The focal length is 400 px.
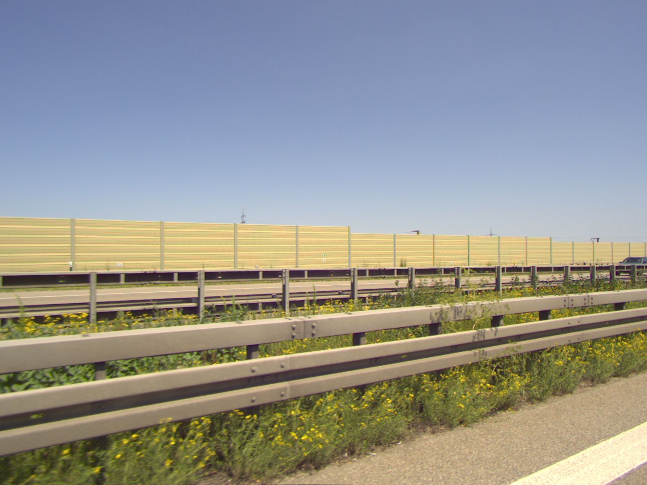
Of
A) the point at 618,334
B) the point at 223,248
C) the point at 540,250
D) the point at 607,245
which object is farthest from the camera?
the point at 607,245

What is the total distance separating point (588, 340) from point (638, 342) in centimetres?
85

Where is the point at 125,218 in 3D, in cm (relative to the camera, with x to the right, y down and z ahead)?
(-1237, -144, 2442)

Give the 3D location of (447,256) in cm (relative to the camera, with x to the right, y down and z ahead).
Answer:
(1232, 134, 4009)

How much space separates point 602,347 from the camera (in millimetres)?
5132

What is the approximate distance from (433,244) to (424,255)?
1.56 m

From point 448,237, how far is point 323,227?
14.7m

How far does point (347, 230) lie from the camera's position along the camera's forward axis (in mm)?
33600

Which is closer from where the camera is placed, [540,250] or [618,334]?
[618,334]

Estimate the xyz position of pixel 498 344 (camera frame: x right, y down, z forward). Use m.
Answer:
(1.76, 0.99, 4.08)

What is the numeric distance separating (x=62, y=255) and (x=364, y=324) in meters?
24.6

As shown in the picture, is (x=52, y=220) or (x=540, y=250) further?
(x=540, y=250)

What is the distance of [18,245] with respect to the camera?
21482mm

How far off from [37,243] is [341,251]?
21.0m

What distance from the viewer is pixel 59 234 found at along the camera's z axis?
22.5 metres

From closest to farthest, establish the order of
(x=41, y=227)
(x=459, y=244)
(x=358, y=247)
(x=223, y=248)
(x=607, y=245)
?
(x=41, y=227)
(x=223, y=248)
(x=358, y=247)
(x=459, y=244)
(x=607, y=245)

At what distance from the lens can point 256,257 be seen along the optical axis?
95.4 ft

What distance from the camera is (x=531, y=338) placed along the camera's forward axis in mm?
4454

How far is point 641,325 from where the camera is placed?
20.0 feet

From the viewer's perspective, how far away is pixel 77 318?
13.2 feet

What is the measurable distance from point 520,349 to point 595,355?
2.90 ft

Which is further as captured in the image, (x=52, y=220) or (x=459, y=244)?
(x=459, y=244)

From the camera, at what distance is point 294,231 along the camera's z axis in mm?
30810
